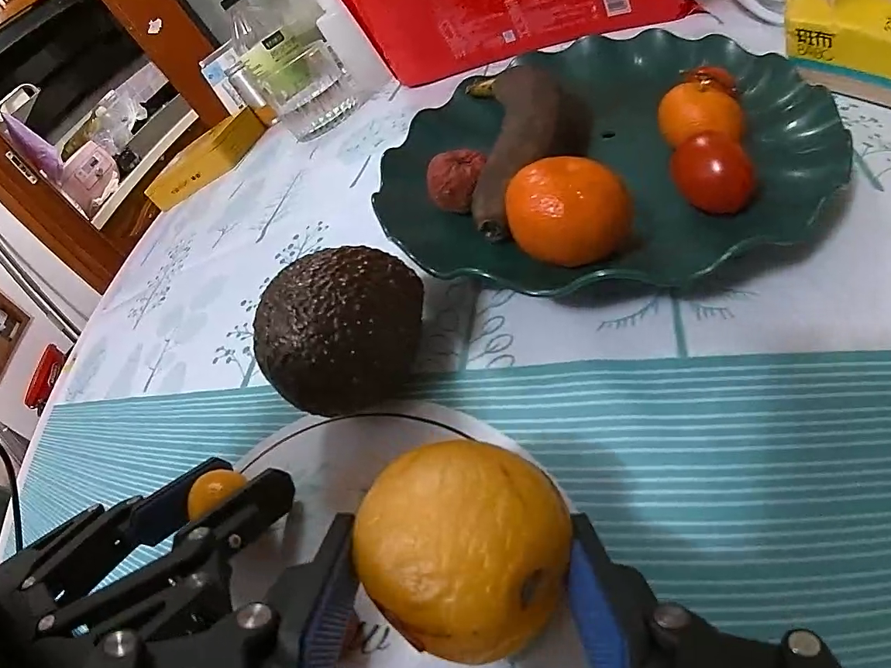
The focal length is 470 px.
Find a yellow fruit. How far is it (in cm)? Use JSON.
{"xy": [460, 544], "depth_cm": 9.3}
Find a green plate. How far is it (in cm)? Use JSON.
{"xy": [796, 142], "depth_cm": 14.7}
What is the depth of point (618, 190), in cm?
14.8
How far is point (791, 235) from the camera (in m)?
0.12
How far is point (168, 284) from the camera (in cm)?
37.8
